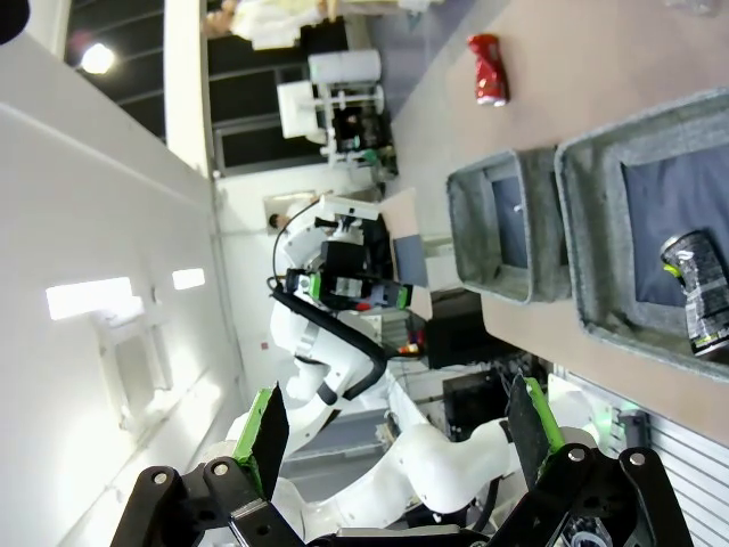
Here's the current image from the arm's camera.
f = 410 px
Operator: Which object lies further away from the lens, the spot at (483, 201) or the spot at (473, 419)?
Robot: the spot at (473, 419)
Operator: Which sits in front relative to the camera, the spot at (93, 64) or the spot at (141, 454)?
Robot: the spot at (141, 454)
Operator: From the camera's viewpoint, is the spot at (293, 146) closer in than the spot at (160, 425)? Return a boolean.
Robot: false
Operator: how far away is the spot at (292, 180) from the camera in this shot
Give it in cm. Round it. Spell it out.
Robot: five hundred forty-four centimetres
